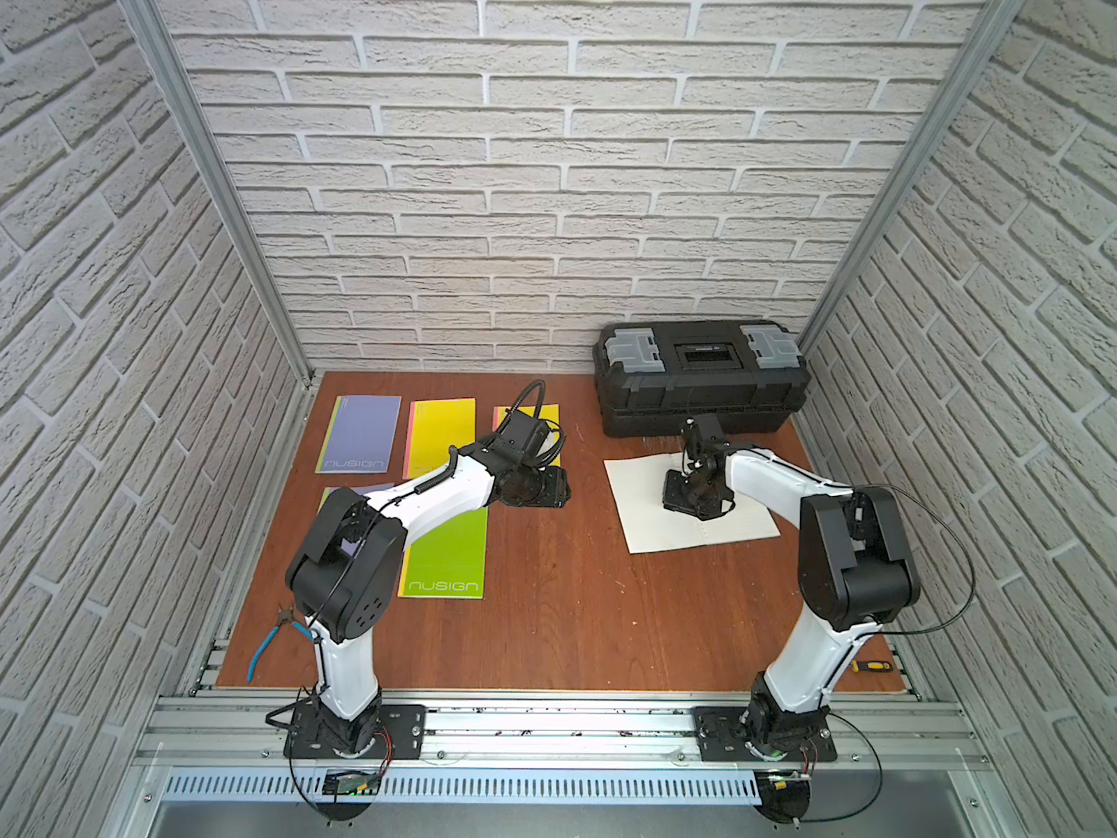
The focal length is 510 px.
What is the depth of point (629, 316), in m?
1.151
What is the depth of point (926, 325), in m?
0.844
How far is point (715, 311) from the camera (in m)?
1.134
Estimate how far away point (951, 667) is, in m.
0.799
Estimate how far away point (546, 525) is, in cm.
97.9
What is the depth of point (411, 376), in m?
1.239
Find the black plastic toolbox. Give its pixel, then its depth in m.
(653, 377), 0.995 m
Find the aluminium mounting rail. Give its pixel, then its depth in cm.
(911, 731), 77.6 cm
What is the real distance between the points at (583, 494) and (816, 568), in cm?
53.5
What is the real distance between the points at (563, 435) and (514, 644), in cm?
44.6
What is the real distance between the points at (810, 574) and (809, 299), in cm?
78.4
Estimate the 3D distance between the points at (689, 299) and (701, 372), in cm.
20.9
